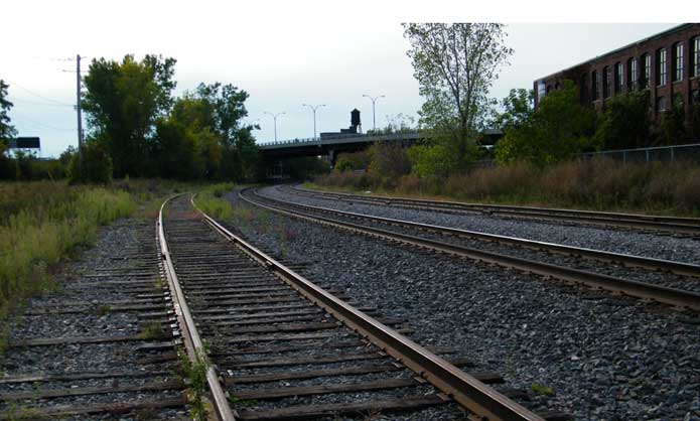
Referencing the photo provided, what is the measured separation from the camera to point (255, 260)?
1236 cm

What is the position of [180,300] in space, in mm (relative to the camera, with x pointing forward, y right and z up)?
(8188, -2073, -1105)

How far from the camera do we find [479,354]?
614 cm

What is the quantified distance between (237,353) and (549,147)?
29.9m

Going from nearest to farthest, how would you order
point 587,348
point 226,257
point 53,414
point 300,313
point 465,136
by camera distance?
1. point 53,414
2. point 587,348
3. point 300,313
4. point 226,257
5. point 465,136

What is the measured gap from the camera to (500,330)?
703 cm

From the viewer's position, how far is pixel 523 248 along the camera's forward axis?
1236 centimetres

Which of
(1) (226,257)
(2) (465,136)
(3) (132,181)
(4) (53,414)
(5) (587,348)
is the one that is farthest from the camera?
(3) (132,181)

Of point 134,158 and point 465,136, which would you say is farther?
point 134,158

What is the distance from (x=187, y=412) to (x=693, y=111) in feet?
140

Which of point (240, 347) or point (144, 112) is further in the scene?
point (144, 112)

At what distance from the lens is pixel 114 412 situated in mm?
4750

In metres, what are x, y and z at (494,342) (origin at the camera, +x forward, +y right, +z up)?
(6.57, 1.42, -1.30)

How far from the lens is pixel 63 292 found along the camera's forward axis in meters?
9.74

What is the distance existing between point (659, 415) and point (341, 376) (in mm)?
2351

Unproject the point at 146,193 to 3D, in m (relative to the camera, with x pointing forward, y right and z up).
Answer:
(44.00, -13.40, 1.09)

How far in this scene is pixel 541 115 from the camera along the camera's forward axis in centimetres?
3372

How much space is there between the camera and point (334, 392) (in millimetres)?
5031

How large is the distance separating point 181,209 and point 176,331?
911 inches

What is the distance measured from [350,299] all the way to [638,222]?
32.0 ft

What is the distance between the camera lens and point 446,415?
4.55 metres

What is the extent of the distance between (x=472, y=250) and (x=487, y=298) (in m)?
3.17

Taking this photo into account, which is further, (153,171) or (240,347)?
(153,171)
